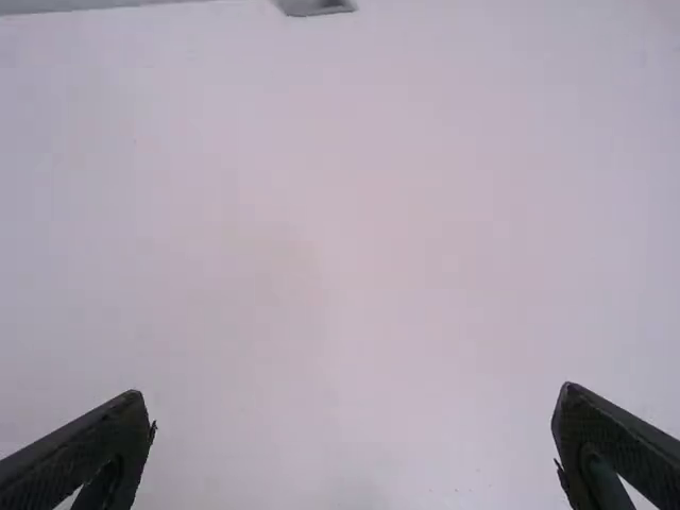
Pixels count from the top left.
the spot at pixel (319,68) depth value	29 cm
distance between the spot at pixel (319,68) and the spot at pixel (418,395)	22 cm
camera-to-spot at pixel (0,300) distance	16 cm
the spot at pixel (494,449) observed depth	17 cm
